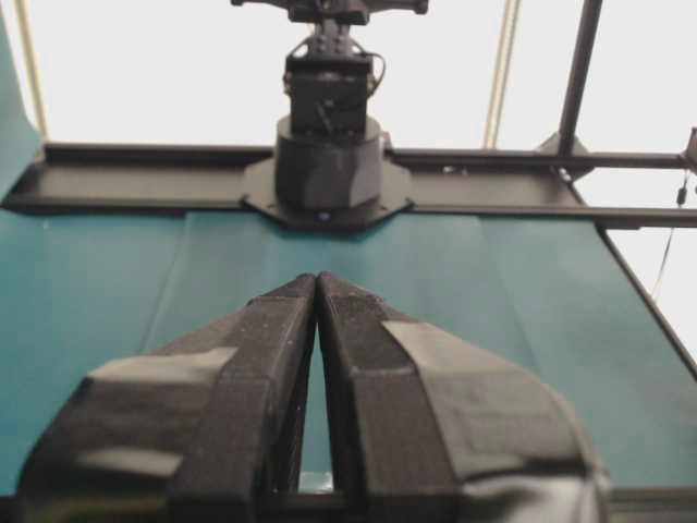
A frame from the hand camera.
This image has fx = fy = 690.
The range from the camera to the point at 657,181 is 93.3 cm.
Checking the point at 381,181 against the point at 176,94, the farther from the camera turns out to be the point at 176,94.
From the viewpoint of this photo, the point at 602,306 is 66.0 cm away.
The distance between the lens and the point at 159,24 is 125.3 cm.
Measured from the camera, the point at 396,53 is 124.4 cm away.
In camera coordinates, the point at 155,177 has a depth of 89.7 cm.
